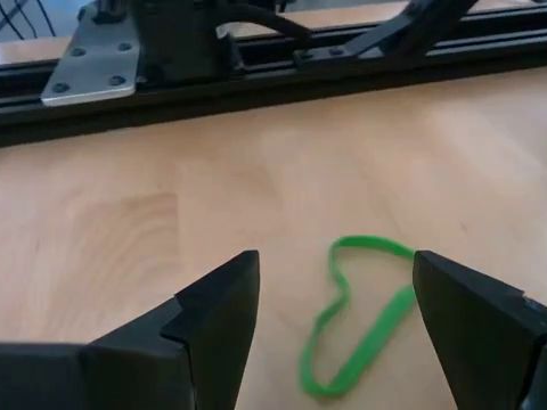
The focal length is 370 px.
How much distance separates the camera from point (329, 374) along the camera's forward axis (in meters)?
0.116

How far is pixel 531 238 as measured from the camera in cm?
14.5

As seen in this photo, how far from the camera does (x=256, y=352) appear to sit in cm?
12.4

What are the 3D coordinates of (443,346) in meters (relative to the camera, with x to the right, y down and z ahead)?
(0.042, 0.035, 0.087)

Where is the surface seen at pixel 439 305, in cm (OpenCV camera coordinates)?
(4.2, 2.5, 8.9)

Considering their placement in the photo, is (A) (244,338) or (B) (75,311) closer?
(A) (244,338)

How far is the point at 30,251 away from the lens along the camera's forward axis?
16.7 centimetres

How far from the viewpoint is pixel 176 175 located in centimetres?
19.6

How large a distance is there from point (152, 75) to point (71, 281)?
0.131m

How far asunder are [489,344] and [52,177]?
213 mm

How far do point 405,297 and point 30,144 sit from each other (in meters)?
0.226

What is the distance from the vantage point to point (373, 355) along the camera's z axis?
118 millimetres

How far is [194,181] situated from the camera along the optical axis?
0.191 meters

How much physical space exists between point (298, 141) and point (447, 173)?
3.22 inches

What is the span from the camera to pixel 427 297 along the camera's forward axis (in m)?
0.095

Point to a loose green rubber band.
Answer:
(357,310)

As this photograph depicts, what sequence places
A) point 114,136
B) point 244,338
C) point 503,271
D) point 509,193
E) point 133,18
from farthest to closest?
point 114,136 → point 133,18 → point 509,193 → point 503,271 → point 244,338

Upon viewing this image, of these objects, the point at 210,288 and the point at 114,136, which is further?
the point at 114,136
